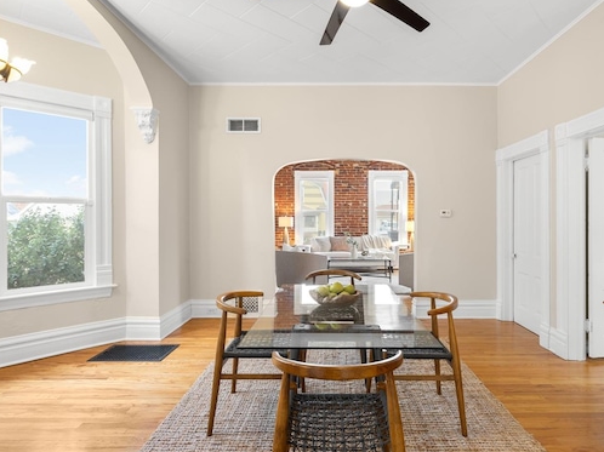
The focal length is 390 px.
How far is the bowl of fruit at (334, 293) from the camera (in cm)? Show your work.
Edge pixels: (310, 294), (359, 292)
Actual size ≈ 30.5 cm
Size in the image = √((359 - 310)² + (294 - 292)²) = 49 px
Depth = focal length · actual size / size in the image = 390 · 30.5 / 49 = 242.8 cm
